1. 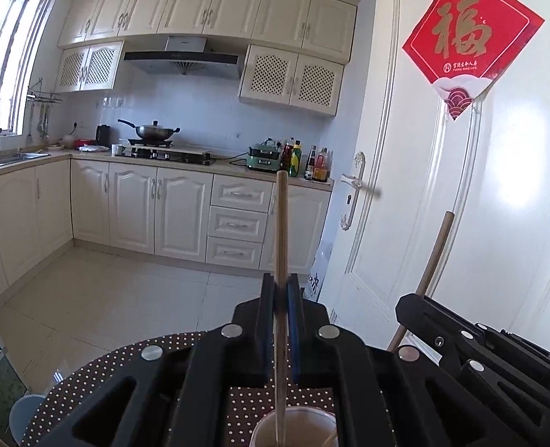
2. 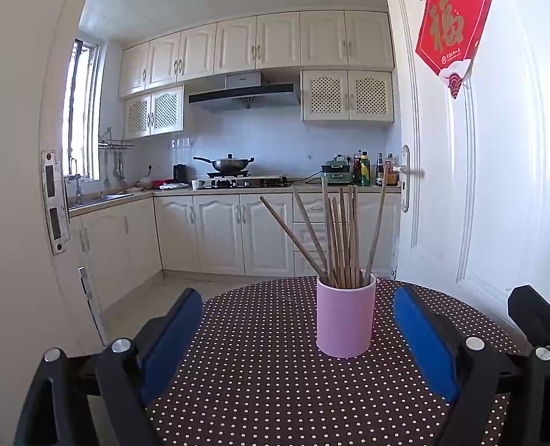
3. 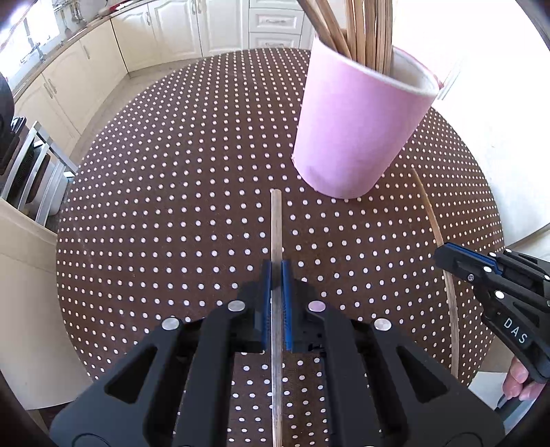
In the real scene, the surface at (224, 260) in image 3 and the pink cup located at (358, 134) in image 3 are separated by 12 cm, point to point.
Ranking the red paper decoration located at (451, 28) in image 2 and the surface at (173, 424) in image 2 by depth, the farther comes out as the red paper decoration located at (451, 28) in image 2.
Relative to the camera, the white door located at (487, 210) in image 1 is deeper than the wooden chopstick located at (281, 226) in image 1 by 20 cm.
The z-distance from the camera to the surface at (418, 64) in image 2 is 70 cm.
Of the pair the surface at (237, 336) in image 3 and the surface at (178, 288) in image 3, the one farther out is the surface at (178, 288) in image 3.
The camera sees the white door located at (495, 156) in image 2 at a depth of 42 cm.
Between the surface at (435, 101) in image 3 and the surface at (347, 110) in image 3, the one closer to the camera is the surface at (347, 110) in image 3.
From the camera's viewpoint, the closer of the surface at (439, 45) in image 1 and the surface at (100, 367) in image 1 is the surface at (100, 367) in image 1.
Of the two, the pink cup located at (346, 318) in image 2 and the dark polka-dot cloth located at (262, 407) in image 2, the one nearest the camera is the dark polka-dot cloth.
